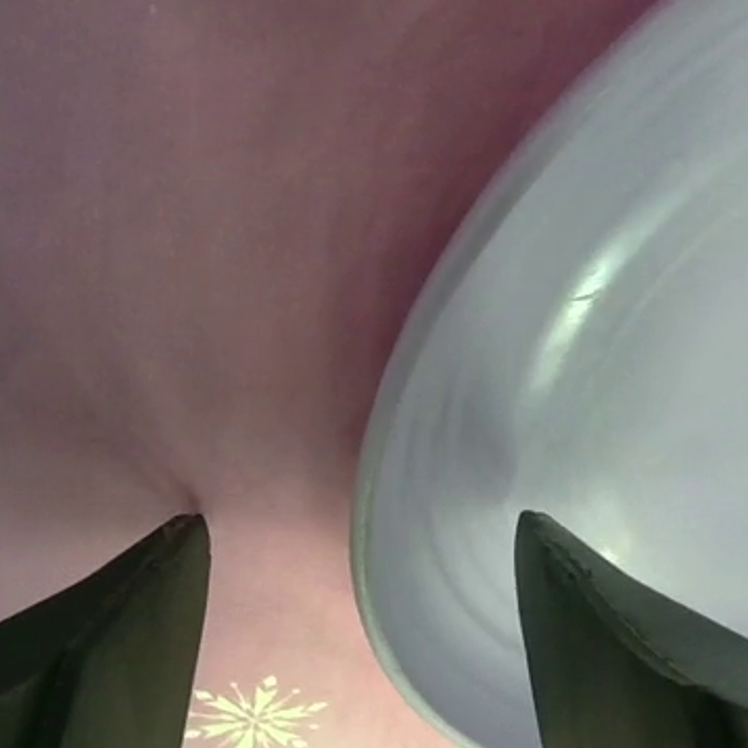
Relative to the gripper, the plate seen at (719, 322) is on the right.
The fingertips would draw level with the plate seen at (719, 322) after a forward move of 1.9 centimetres.
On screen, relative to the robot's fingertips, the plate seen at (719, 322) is higher.
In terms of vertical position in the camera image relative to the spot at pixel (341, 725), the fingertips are further up.
